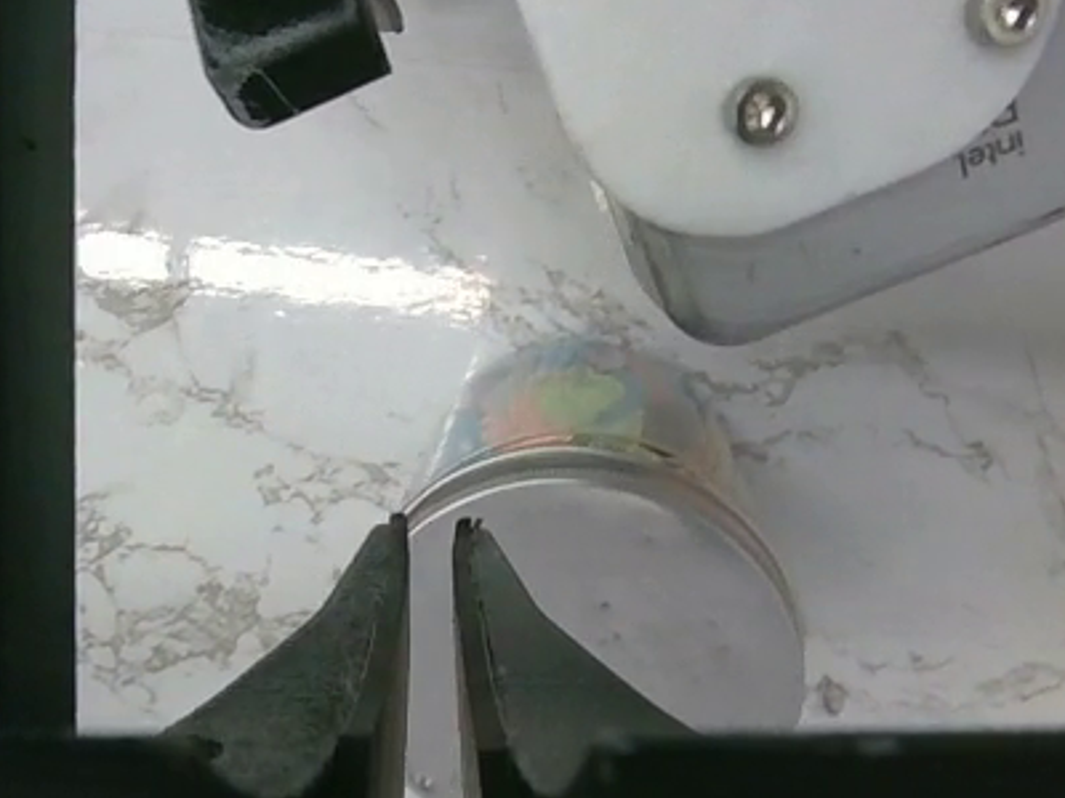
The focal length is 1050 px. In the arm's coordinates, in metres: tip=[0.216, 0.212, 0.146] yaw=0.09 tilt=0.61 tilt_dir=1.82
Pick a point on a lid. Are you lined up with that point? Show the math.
Lid: pixel (650, 615)
Going straight down, the gripper lands at: (458, 474)
Error right in the picture: about 0.035 m
Error up in the picture: about -0.024 m
Picture right, in the arm's axes = (cos(yaw), sin(yaw)) = (cos(0.09), sin(0.09)) = (0.996, 0.090)
Picture up, in the arm's axes = (-sin(yaw), cos(yaw)) = (-0.090, 0.996)
Move = error right * picture right + error up * picture up = 0.035 * (0.996, 0.090) + (-0.024) * (-0.090, 0.996) = (0.037, -0.021) m
Goal = tip + move = (0.216, 0.212) + (0.037, -0.021) = (0.253, 0.191) m
Length of the move = sqrt(0.037^2 + (-0.021)^2) = 0.043 m
Lined up (within 0.02 m)? 0.043 >= 0.02, so no
